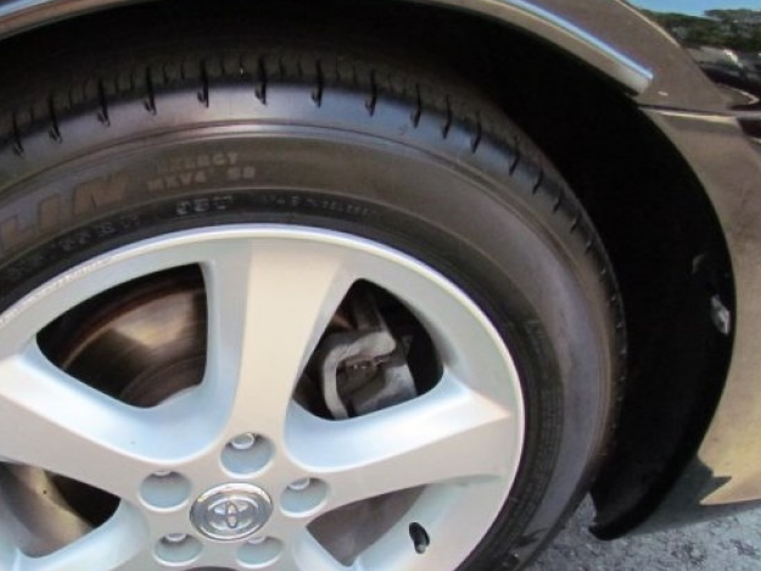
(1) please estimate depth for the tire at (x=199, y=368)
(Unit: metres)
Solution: 1.29 meters.
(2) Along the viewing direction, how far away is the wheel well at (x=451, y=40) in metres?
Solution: 1.16 meters.
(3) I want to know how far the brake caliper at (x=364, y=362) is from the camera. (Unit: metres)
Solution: 1.30 meters.
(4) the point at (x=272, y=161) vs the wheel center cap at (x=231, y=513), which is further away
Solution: The wheel center cap at (x=231, y=513).
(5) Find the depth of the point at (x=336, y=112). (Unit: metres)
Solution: 1.09 meters.
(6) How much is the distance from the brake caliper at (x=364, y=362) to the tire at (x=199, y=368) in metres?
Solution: 0.14 meters.
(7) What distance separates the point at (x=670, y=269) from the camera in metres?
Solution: 1.28 meters.
